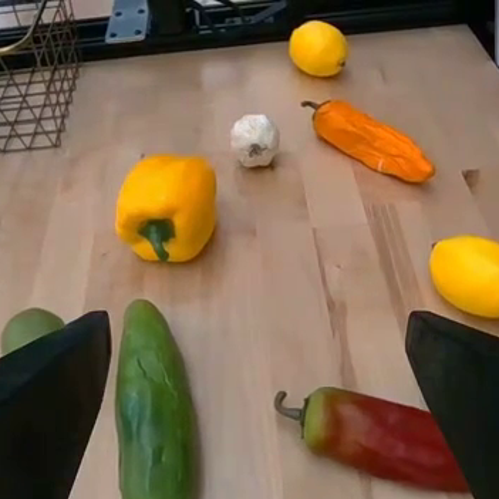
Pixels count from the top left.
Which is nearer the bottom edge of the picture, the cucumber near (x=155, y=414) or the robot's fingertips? the cucumber near (x=155, y=414)
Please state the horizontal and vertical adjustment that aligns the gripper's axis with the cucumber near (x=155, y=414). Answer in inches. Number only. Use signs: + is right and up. -1.8, -4.7
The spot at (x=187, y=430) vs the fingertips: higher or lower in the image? lower
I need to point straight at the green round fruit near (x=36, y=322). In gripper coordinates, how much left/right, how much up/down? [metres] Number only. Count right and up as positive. -0.133, -0.089
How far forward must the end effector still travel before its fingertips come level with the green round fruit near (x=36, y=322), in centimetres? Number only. 17.9
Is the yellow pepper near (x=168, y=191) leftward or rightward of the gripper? left
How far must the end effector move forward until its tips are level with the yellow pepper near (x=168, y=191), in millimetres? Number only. 232
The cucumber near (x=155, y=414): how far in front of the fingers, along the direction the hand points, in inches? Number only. 4.8
